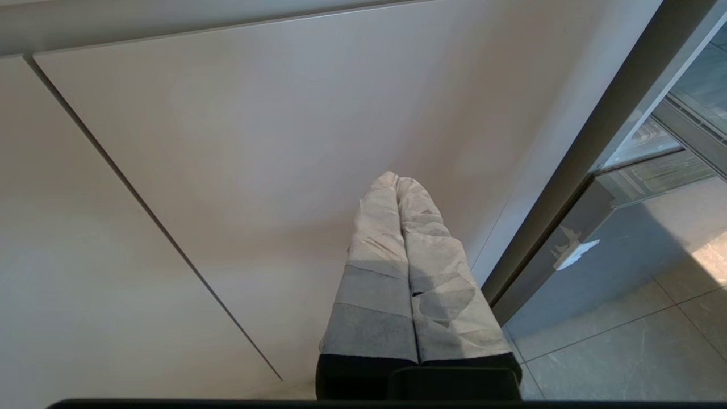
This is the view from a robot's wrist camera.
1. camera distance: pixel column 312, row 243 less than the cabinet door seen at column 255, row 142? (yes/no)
no
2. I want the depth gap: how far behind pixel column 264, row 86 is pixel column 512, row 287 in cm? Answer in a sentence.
From the viewpoint, pixel column 512, row 287 is farther than pixel column 264, row 86 by approximately 58.7 cm.
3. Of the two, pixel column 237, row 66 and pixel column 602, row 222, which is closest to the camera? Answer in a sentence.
Comparing pixel column 237, row 66 with pixel column 602, row 222, the nearer to the camera is pixel column 237, row 66.
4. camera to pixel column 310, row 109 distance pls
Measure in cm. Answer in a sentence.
As far as I can tell, pixel column 310, row 109 is 30.1 cm from the camera.
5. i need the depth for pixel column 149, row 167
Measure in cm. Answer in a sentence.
The photo places pixel column 149, row 167 at a depth of 30.2 cm.
